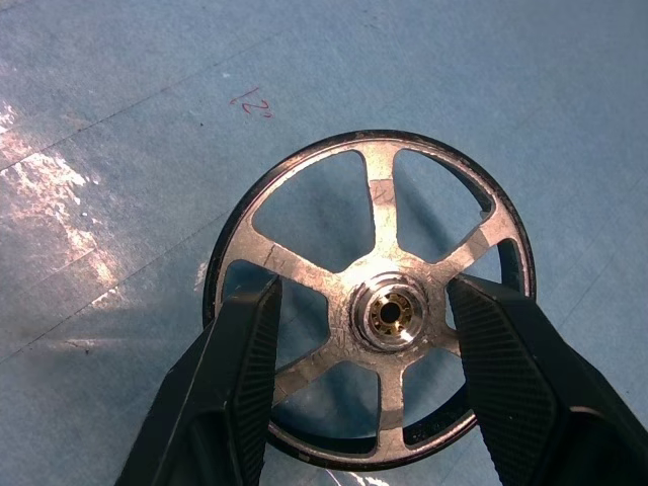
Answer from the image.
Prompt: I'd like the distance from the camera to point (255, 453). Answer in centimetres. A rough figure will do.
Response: 7 cm

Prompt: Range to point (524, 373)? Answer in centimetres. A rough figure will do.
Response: 7 cm

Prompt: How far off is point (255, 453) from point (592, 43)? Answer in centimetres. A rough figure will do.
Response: 26 cm

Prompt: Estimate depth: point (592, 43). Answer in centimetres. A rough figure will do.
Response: 22 cm

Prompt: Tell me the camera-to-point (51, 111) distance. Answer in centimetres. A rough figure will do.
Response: 11 cm

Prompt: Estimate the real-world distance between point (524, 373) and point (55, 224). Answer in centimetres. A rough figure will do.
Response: 11 cm

